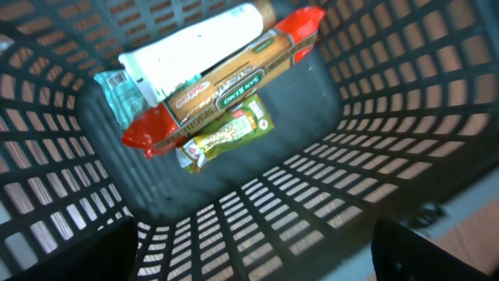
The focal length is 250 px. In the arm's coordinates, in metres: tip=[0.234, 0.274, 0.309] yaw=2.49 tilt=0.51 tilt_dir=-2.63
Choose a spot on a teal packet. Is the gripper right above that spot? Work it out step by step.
Teal packet: pixel (127, 102)
Going straight down, the gripper lands at: (207, 166)
Gap right in the image ≈ -0.103 m
Gap up in the image ≈ 0.084 m
Image right, in the arm's axes = (cos(yaw), sin(yaw)) = (cos(2.49), sin(2.49)) = (-0.795, 0.606)
Image up, in the arm's axes = (-sin(yaw), cos(yaw)) = (-0.606, -0.795)
Move = gap right × image right + gap up × image up = -0.103 × (-0.795, 0.606) + 0.084 × (-0.606, -0.795) = (0.031, -0.129) m
Target = tip + move = (0.234, 0.274) + (0.031, -0.129) = (0.265, 0.145) m
Length of the move = √(0.031² + (-0.129)²) = 0.133 m
Lined up (within 0.02 m)? 0.133 ≥ 0.02, so no
